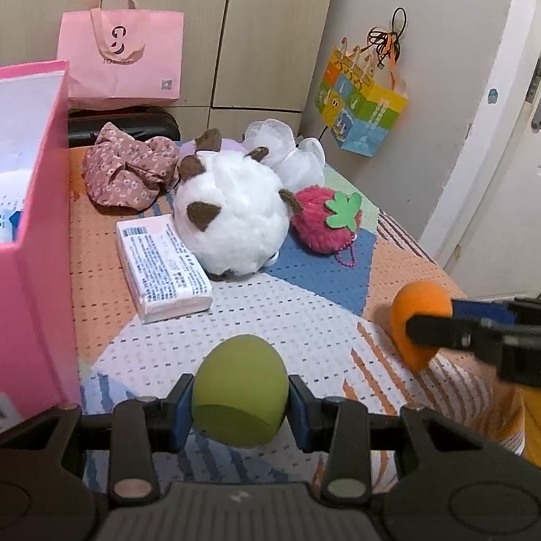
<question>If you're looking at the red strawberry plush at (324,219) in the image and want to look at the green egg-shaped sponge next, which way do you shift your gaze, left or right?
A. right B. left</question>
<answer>B. left</answer>
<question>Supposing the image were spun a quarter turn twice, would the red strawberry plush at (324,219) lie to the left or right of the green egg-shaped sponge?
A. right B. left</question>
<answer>B. left</answer>
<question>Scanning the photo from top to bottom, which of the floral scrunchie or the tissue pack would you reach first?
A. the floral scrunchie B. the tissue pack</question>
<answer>A. the floral scrunchie</answer>
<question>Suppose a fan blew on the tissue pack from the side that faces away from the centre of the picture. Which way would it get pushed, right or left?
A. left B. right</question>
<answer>B. right</answer>
